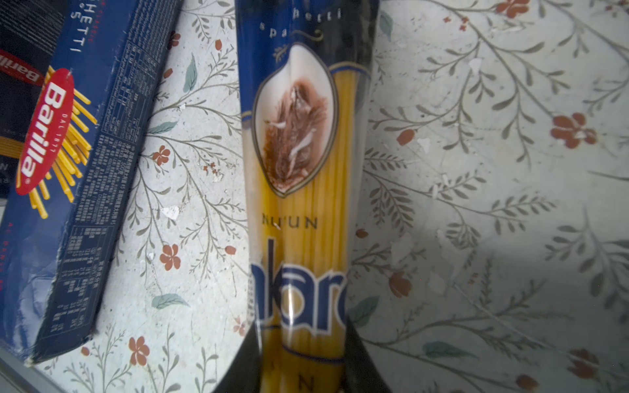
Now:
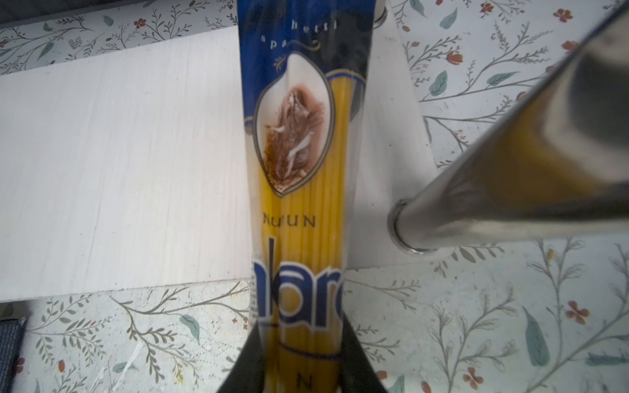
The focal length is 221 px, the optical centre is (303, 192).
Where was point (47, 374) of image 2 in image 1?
[203, 51]
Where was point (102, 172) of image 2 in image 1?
out of view
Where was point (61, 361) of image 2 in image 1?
[218, 40]
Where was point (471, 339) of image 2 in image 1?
out of view
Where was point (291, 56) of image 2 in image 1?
moved
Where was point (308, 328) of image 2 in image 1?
moved
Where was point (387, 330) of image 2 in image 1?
out of view
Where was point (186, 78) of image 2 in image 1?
out of view
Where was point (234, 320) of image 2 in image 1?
[446, 19]
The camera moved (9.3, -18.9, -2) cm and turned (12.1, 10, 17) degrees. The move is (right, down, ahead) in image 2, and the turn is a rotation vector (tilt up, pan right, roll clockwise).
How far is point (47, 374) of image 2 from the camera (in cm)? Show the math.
In image 1: (203, 51)
Lens distortion: small, but non-square pixels can throw off triangulation
Depth ≈ 19.3 cm
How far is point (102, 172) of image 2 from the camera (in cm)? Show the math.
In image 1: out of view, so can't triangulate
Depth ≈ 16.8 cm
